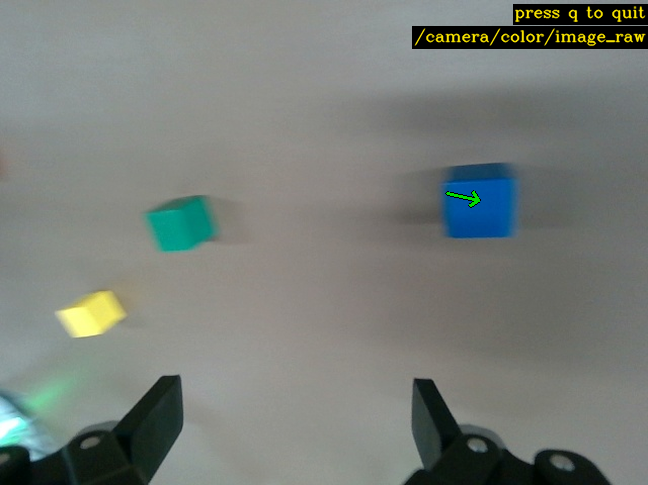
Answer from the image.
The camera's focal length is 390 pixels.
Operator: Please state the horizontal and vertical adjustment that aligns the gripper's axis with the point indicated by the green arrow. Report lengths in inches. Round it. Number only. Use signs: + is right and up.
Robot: +5, +3
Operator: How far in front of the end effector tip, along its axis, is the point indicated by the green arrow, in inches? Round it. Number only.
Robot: 6
